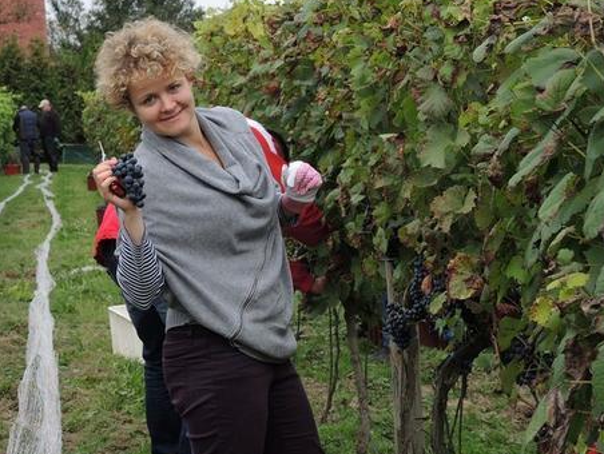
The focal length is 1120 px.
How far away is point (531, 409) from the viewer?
2.38m

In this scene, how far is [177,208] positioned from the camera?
2.66m

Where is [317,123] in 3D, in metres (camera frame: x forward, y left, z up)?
(4.12, -0.06, 0.38)

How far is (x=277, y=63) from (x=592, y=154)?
2698 mm

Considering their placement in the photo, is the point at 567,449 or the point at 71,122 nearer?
the point at 567,449

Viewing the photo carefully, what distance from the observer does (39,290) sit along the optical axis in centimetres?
853

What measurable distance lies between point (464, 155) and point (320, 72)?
4.73 feet

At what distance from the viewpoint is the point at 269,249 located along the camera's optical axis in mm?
2808

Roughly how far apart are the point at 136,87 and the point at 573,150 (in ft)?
3.86

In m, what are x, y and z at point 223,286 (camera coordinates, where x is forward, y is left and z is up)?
(2.65, 0.19, -0.14)

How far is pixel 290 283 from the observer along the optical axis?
9.47 feet

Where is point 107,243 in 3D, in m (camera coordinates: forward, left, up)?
(3.69, 0.64, -0.06)

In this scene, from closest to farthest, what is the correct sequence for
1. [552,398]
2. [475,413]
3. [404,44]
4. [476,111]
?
[552,398] → [476,111] → [404,44] → [475,413]

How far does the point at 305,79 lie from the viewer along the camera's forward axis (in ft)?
14.0

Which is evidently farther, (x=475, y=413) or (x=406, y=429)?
(x=475, y=413)

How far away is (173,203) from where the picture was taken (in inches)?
105

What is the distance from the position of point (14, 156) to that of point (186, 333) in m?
27.1

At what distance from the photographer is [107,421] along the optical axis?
5183mm

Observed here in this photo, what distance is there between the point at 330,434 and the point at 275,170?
2.19m

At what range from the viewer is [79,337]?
6.96m

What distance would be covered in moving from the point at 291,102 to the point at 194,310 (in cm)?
187

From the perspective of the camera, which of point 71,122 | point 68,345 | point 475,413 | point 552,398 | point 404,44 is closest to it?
point 552,398

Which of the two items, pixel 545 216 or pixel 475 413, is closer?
pixel 545 216
